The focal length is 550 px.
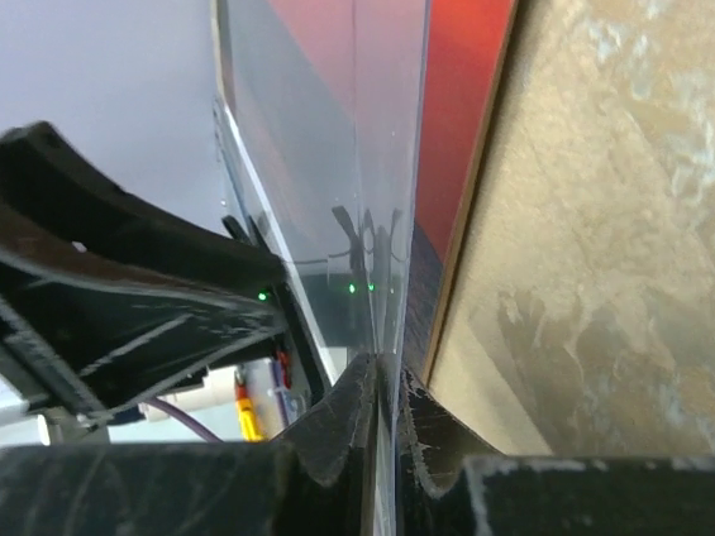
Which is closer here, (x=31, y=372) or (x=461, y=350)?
(x=461, y=350)

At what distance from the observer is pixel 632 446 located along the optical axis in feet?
0.34

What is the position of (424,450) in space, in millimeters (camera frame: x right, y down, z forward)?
(10, 27, 79)

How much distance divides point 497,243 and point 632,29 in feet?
0.20

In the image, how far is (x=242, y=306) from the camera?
21.8 centimetres

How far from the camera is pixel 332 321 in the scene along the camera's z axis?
11.77 inches

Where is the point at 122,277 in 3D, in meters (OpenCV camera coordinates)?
(-0.086, 0.004, 0.206)

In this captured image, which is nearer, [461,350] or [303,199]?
[461,350]

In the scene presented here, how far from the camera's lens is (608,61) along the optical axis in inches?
3.68

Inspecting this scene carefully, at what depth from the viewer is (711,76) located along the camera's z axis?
0.08 metres

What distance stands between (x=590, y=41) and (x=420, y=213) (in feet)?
0.25

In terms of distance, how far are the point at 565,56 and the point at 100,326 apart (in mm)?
189

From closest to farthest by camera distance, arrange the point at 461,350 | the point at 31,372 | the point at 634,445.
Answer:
the point at 634,445 → the point at 461,350 → the point at 31,372

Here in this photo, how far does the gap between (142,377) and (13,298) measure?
5.6 centimetres

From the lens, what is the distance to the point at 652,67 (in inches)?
3.35

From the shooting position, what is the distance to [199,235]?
246mm

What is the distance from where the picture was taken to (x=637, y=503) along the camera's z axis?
3.0 centimetres
